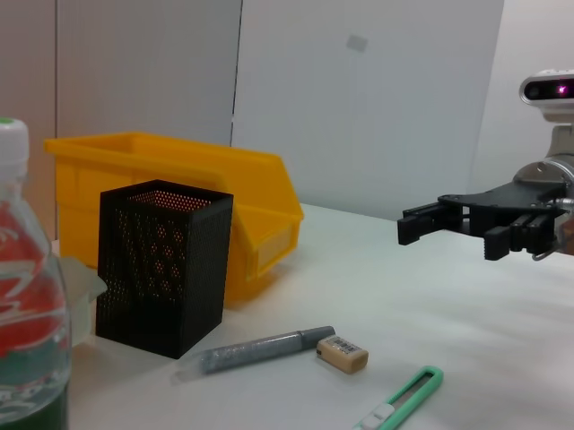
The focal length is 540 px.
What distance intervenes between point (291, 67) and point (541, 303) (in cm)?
52.4

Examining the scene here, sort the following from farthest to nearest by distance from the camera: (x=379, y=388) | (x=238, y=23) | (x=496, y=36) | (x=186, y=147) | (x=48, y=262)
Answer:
1. (x=238, y=23)
2. (x=496, y=36)
3. (x=186, y=147)
4. (x=379, y=388)
5. (x=48, y=262)

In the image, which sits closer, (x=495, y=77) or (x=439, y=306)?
(x=439, y=306)

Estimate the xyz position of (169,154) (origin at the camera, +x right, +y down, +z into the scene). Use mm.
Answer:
(-124, -70, 607)

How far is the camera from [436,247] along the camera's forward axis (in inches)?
28.76

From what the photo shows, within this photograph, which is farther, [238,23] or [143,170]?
[238,23]

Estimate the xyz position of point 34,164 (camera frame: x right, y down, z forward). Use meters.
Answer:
(-0.248, -0.054, 0.556)

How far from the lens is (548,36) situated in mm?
1744

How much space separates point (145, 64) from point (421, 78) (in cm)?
41.0

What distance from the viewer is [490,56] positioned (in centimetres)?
80.3

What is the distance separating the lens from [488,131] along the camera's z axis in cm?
178.7

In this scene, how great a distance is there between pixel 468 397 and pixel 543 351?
0.125m

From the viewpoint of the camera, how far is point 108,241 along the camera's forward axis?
0.386 metres

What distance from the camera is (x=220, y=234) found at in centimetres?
41.0

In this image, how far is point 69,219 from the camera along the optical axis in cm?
52.3

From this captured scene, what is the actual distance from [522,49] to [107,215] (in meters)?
1.725

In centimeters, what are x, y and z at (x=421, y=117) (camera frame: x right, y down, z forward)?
(21.8, -15.4, 84.6)

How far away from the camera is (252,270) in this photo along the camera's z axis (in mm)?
467

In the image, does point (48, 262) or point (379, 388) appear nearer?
point (48, 262)

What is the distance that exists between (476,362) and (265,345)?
0.172m

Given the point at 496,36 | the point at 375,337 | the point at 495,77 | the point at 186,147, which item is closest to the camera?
the point at 375,337

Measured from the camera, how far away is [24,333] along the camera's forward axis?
177 millimetres

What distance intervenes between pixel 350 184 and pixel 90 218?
48.7 centimetres
